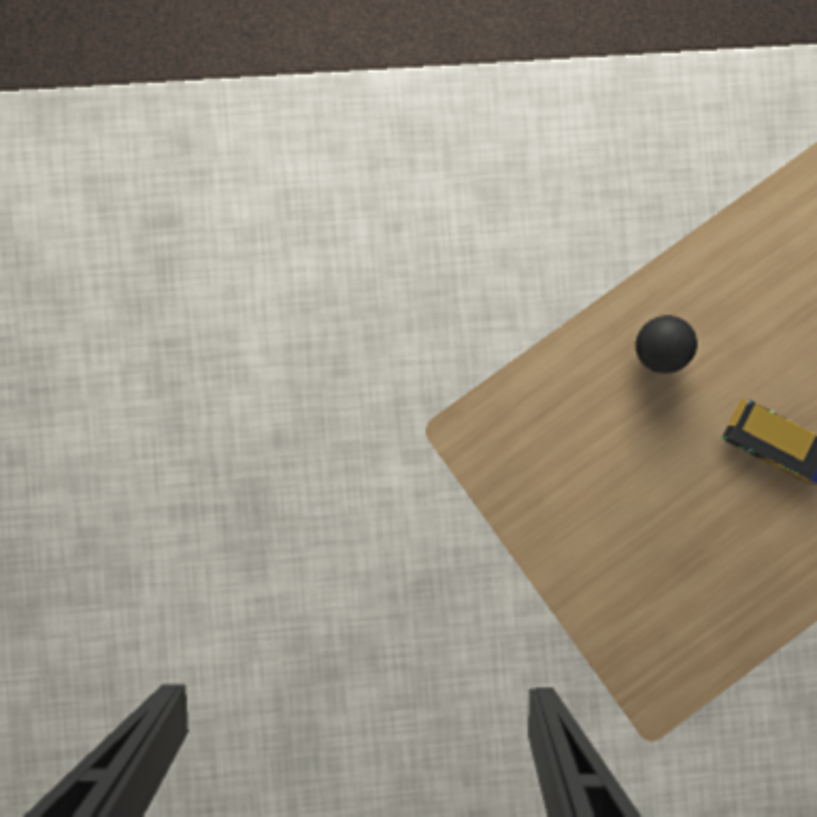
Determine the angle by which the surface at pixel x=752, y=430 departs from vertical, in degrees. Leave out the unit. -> 90
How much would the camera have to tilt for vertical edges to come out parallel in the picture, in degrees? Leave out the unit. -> 88
